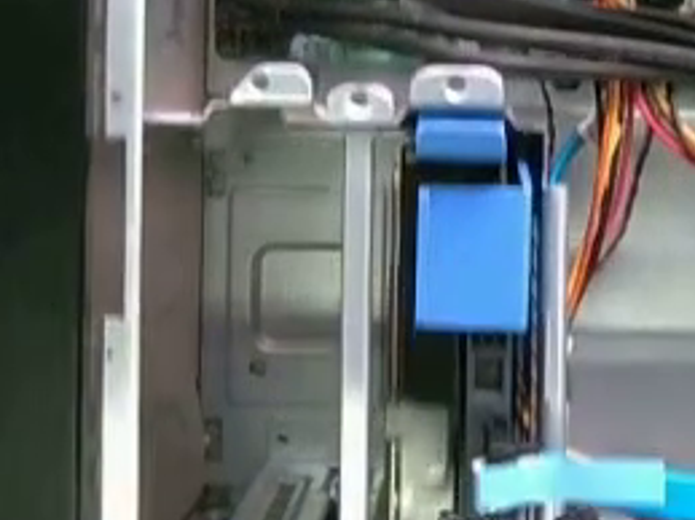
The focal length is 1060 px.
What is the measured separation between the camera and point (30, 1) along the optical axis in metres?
0.181

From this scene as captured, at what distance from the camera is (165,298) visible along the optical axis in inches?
12.19

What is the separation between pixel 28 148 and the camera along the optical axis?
7.25 inches

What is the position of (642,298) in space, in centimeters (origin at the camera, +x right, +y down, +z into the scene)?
(9.8, 1.3, 34.9)

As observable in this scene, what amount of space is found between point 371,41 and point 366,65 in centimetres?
6.7

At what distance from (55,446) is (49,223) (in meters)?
0.038

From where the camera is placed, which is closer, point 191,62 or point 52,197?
point 52,197

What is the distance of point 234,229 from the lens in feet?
1.168

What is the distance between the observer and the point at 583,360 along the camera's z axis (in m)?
0.353

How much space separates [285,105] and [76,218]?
4.2 centimetres

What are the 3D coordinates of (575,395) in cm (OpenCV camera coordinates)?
(7.6, 4.5, 35.5)

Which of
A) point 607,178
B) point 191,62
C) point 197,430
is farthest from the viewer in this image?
point 197,430

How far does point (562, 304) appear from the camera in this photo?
0.207 metres

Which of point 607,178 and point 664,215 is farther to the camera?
point 664,215

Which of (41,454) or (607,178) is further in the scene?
(607,178)

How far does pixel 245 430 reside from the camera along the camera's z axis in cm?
36.2

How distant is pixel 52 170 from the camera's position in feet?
0.605

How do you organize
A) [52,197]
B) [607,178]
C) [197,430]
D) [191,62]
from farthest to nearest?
[197,430], [191,62], [607,178], [52,197]

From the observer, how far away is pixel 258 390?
0.361 metres

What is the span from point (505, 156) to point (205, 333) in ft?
0.617

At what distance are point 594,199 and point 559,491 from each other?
104mm

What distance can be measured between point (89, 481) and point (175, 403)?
0.120 m

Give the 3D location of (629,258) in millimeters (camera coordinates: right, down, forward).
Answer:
(94, 0, 348)
